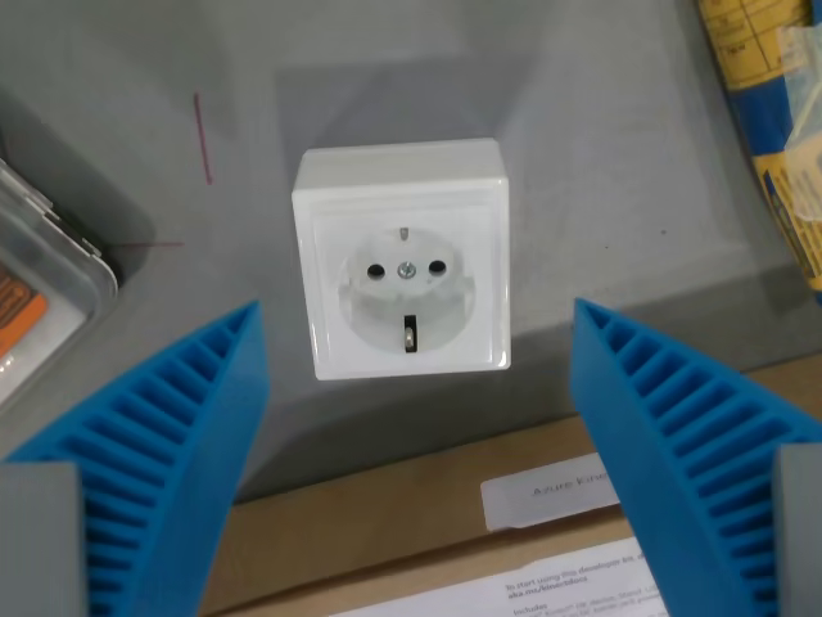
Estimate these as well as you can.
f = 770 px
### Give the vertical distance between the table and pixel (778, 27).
about 25mm

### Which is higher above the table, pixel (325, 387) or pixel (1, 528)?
pixel (1, 528)

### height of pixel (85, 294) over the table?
about 19mm

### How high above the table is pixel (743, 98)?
about 16mm

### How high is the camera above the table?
about 255mm

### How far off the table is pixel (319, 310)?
about 47mm

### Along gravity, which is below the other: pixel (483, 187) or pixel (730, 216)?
pixel (730, 216)

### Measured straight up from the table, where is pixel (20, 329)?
about 25mm

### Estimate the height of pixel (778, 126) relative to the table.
about 24mm

